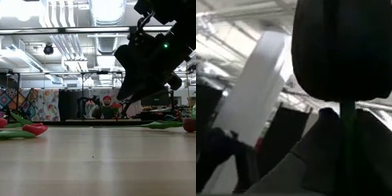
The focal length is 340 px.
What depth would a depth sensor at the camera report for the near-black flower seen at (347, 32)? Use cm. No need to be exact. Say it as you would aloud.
nine centimetres
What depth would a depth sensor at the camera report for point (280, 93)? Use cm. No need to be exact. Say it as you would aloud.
four hundred ninety-seven centimetres
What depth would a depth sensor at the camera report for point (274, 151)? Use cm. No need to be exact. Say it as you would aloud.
three hundred six centimetres
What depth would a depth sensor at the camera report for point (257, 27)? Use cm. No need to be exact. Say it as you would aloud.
four hundred seventy centimetres
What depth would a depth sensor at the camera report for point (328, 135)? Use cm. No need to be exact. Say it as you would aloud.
nine centimetres
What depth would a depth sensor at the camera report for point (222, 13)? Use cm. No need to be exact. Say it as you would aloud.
four hundred forty-eight centimetres
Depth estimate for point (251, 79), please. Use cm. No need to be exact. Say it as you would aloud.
four hundred sixty-seven centimetres
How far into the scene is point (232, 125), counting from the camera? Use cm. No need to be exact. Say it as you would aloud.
four hundred fifty-eight centimetres
